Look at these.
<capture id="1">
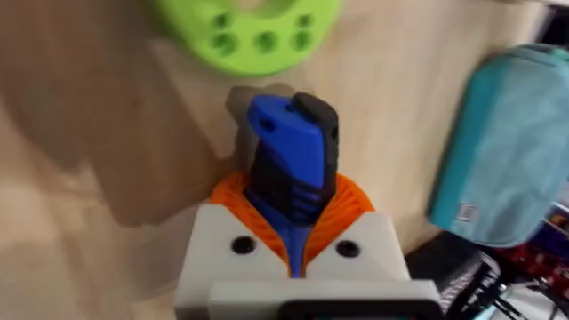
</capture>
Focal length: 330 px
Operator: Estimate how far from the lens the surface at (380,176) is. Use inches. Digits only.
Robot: 11.7
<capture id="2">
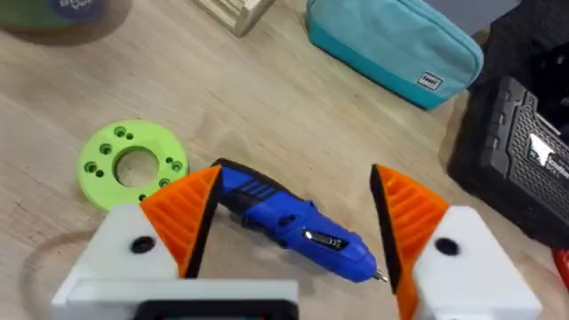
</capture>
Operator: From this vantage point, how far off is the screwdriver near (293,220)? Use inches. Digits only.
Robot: 12.3
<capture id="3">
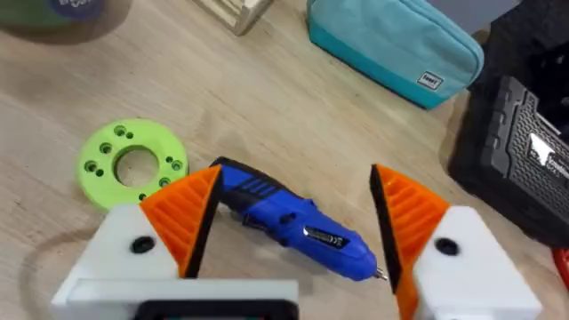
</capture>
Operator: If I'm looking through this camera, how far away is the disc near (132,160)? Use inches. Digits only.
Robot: 11.9
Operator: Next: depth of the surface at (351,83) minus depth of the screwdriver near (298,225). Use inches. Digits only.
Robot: 4.3
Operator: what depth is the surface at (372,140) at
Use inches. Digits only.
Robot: 16.4
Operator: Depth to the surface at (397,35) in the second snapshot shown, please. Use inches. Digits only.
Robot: 14.8
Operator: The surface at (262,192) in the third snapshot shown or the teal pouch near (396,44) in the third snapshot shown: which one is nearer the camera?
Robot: surface at (262,192) in the third snapshot shown
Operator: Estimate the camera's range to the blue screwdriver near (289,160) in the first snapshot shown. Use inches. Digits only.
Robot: 6.3
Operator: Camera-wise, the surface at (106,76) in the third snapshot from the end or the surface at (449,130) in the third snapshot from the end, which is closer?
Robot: surface at (106,76) in the third snapshot from the end
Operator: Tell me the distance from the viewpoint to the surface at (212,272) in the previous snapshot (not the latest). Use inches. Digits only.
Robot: 12.3
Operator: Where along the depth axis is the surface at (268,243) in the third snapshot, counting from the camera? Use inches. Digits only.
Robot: 13.3
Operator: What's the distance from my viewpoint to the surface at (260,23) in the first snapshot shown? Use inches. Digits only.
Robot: 5.1
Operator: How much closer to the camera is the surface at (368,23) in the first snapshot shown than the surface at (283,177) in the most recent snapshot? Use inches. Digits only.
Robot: 6.5
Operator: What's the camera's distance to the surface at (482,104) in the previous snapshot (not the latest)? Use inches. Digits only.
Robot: 18.2
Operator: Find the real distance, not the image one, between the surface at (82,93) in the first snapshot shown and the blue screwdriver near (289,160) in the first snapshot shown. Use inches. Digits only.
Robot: 3.6
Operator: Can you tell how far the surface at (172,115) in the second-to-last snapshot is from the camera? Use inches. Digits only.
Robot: 12.9
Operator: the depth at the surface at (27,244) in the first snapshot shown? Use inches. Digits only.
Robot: 5.4
